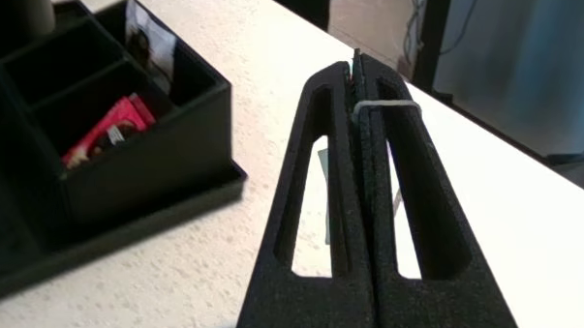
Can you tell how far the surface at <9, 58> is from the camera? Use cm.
It's roughly 49.1 cm from the lens.
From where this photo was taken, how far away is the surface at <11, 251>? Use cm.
42.2 cm, roughly.
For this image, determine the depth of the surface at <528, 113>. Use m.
Roughly 1.787 m from the viewpoint.
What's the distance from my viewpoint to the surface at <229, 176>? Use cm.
47.1 cm, roughly.
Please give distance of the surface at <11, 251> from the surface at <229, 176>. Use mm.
About 154 mm apart.
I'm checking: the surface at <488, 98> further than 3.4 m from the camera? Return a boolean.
False
